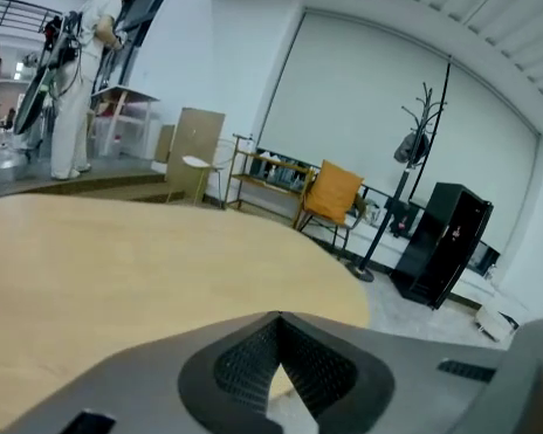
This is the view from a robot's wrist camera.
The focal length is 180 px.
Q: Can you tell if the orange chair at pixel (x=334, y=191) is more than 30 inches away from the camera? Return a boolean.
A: True
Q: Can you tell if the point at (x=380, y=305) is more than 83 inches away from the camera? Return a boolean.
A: False
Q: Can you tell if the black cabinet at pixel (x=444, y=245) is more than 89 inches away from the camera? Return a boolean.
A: False
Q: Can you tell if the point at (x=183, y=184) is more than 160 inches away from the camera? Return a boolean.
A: False
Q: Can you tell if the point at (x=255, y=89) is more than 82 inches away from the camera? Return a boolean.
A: False
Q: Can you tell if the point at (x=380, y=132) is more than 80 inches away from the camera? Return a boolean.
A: False
